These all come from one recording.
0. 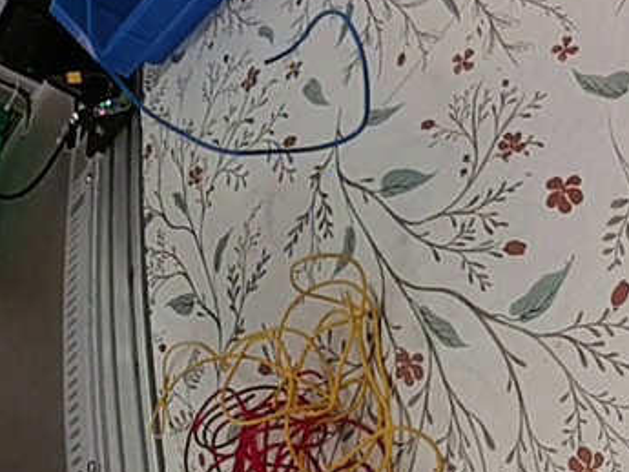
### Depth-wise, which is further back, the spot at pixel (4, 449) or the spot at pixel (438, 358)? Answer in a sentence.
The spot at pixel (4, 449) lies farther out.

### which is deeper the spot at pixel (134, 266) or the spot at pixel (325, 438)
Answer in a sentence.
The spot at pixel (134, 266) is the more distant one.

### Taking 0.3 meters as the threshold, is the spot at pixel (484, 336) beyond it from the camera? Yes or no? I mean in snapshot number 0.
No.

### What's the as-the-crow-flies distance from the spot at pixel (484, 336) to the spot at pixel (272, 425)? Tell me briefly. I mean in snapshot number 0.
Looks like 0.120 meters.

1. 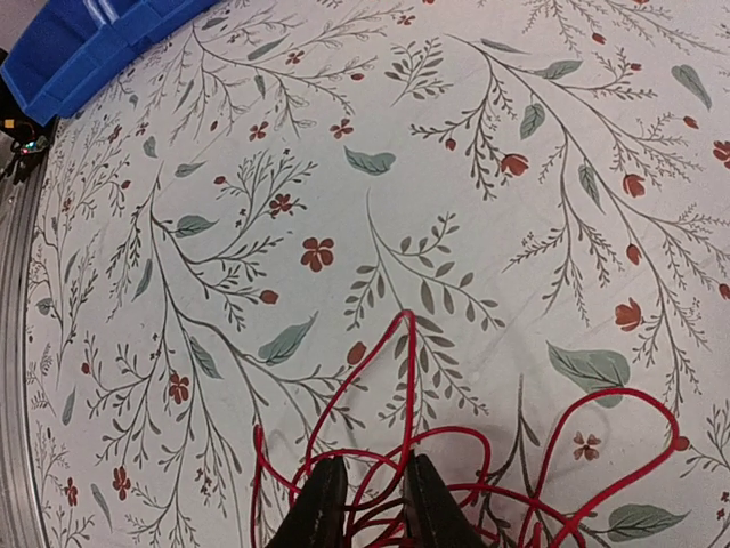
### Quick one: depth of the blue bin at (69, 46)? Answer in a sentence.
It's about 0.372 meters away.

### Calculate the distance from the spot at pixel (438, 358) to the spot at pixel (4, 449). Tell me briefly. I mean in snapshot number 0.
Close to 0.503 meters.

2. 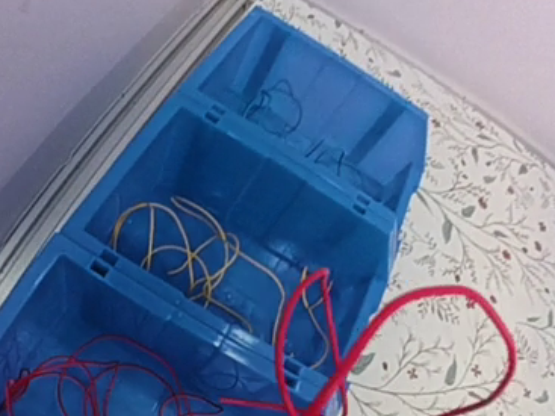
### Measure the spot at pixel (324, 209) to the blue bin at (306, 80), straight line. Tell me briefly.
Around 0.166 meters.

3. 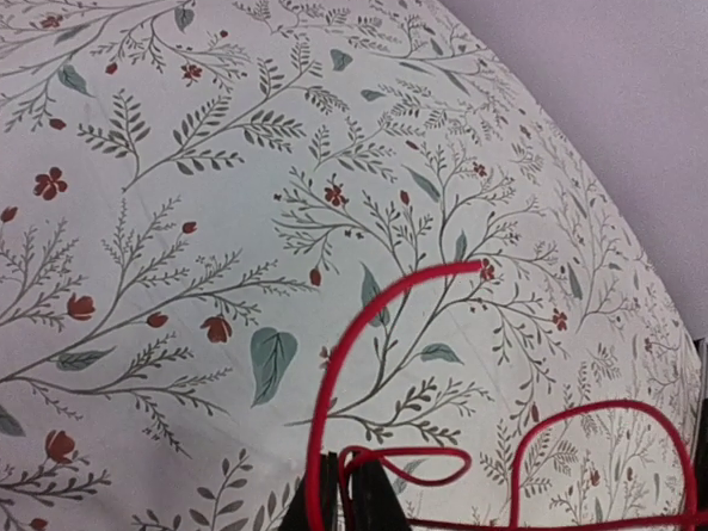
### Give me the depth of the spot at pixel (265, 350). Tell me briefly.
0.160 meters from the camera.

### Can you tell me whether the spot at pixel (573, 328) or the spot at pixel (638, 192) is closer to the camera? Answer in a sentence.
I'd say the spot at pixel (573, 328).

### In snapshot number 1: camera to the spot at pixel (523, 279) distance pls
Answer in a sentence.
The camera is 0.137 meters from the spot at pixel (523, 279).

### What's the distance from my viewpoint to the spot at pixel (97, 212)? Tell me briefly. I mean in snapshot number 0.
Close to 0.531 meters.

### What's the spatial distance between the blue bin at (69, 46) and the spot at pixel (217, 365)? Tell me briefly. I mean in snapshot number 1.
Looks like 0.543 meters.

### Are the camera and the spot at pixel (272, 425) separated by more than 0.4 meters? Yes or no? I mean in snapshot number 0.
No.

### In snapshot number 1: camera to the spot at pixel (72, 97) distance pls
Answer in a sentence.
I'd estimate 0.310 meters.

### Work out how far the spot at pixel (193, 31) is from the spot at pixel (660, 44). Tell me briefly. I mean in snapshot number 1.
0.379 meters

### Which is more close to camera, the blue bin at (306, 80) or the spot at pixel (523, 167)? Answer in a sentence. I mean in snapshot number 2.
That's the blue bin at (306, 80).

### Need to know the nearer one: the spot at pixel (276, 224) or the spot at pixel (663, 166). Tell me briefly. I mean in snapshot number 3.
The spot at pixel (276, 224).

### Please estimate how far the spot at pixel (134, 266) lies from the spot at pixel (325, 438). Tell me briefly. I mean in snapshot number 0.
Around 0.237 meters.

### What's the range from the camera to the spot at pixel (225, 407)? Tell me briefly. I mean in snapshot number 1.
Roughly 0.159 meters from the viewpoint.

